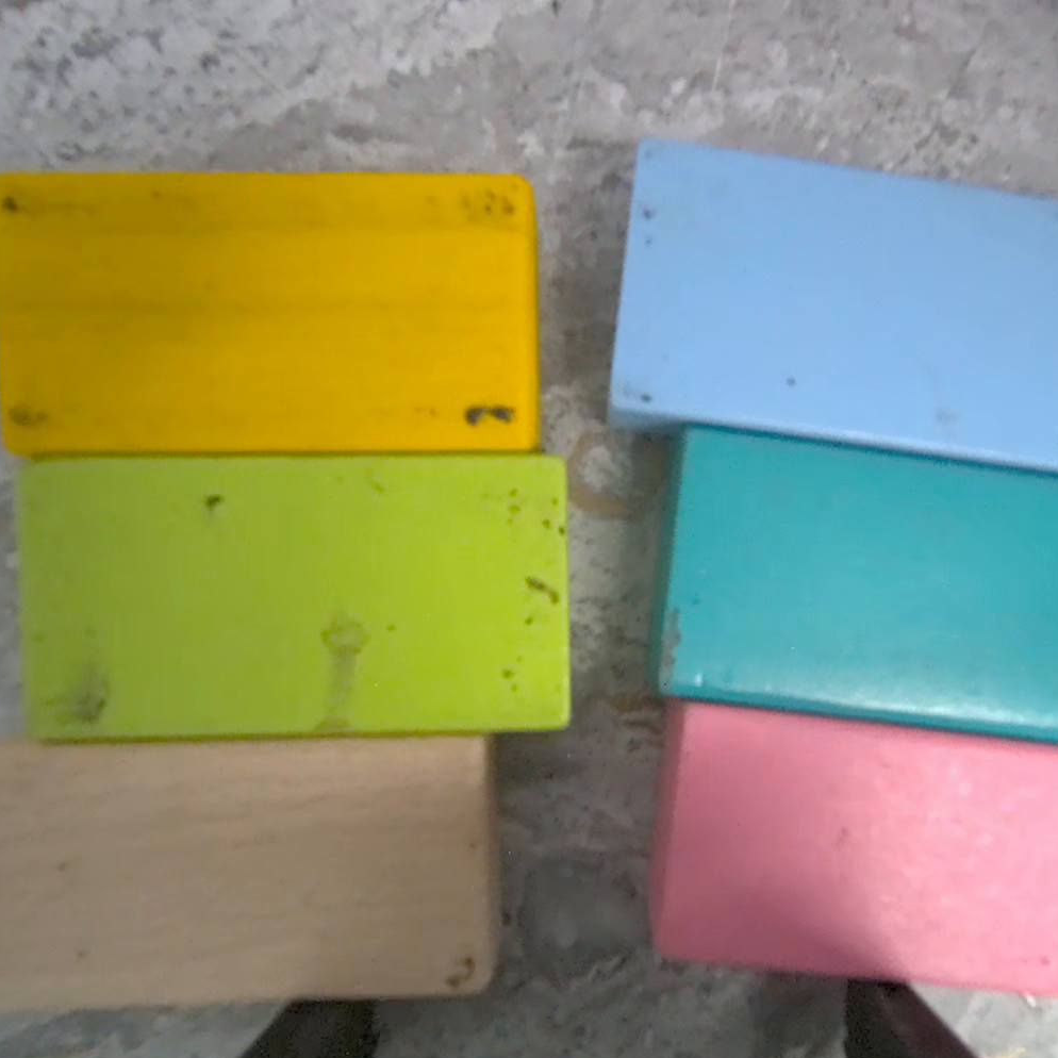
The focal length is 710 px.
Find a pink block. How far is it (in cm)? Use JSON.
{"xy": [857, 848], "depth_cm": 8.5}
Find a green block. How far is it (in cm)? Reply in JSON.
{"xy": [247, 596], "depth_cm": 8.0}
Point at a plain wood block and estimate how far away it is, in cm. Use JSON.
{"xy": [176, 871], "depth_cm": 8.2}
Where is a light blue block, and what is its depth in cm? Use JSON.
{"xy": [836, 303], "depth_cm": 8.0}
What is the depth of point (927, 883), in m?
0.085
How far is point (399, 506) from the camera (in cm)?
8.0
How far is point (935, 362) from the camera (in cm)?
8.1
